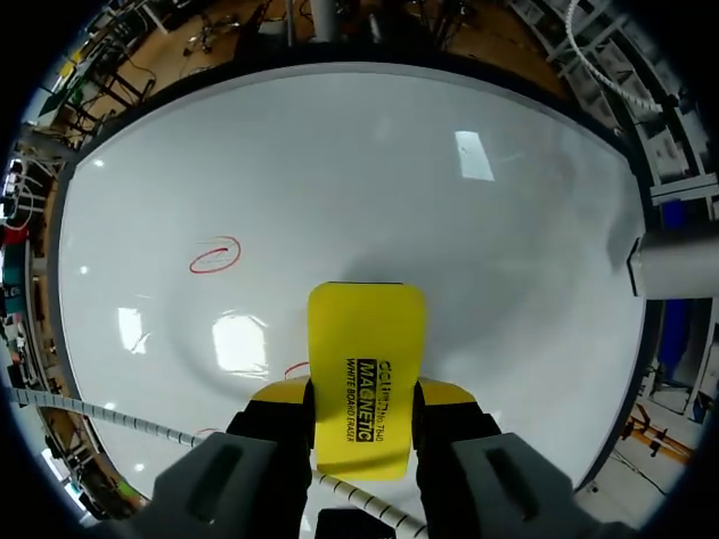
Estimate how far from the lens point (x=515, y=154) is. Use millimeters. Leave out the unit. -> 144
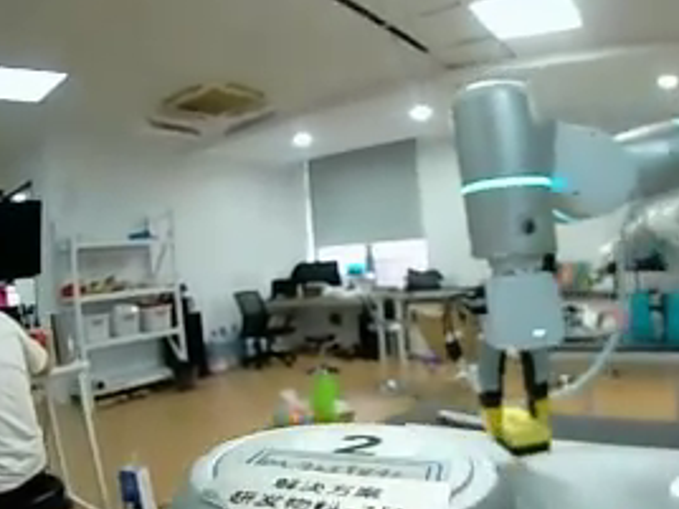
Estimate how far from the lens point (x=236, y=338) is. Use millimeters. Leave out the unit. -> 5747
